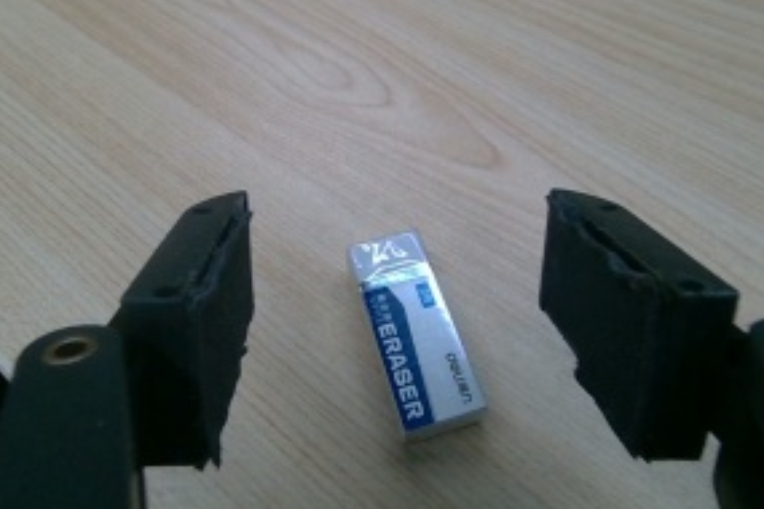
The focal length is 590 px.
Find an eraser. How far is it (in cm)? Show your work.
Position in the image: (438, 395)
Opposite edges: (387, 237), (447, 426)
Size in the image = sqrt((447 - 387)^2 + (426 - 237)^2) = 198 px
True size: about 4.3 cm
Depth = focal length * true size / size in the image = 590 * 4.3 / 198 = 12.8 cm
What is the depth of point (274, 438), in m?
0.12
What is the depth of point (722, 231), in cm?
14.6
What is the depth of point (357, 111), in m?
0.17
